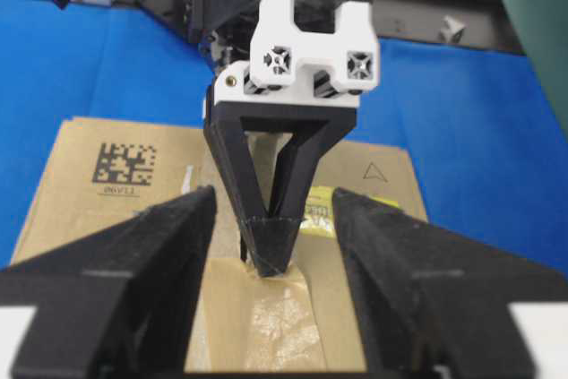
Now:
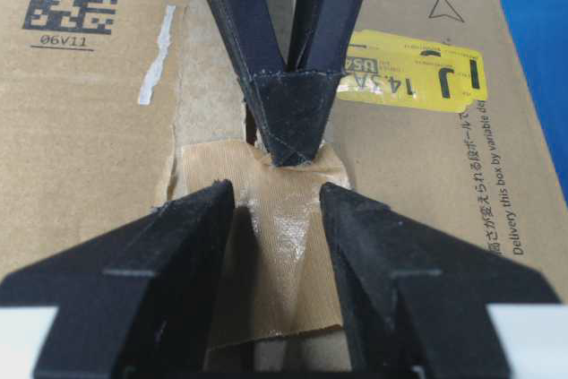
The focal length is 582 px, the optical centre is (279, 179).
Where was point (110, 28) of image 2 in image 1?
[150, 181]
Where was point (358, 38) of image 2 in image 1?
[315, 192]
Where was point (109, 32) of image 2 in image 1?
[149, 184]
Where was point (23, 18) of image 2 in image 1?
[92, 175]
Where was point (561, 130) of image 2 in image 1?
hidden
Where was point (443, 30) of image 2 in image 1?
[373, 187]
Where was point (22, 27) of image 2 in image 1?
[92, 181]
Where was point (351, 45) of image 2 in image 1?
[310, 196]
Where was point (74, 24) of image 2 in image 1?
[126, 179]
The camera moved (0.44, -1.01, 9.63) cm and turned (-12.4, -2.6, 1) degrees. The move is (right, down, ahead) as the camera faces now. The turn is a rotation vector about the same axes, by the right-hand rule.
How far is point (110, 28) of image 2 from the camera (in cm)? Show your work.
In image 1: (150, 181)
Lens distortion: small
Without the rotation = (150, 181) rotated by (12.4, 2.6, -1) degrees = (174, 56)
Shift in x = 174 − 110 = 64 px
Pixels from centre = 174 − 279 = -105 px
Depth = (focal length × move right − pixels from centre × move ahead) ÷ shift = (582 × 0.44 − (-105) × 9.63) ÷ 64 = (256.08 − (-1011.15)) ÷ 64 = 1267.23 ÷ 64 = 19.8 cm
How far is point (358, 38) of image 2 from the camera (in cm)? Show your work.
In image 1: (315, 192)
Lens distortion: small
Without the rotation = (315, 192) rotated by (12.4, 2.6, -1) degrees = (342, 63)
Shift in y = 63 − 38 = 25 px
Pixels from centre = 63 − 179 = -116 px
Depth = (focal length × move down − pixels from centre × move ahead) ÷ shift = (582 × (-1.01) − (-116) × 9.63) ÷ 25 = (-587.82 − (-1117.08)) ÷ 25 = 529.26 ÷ 25 = 21.2 cm
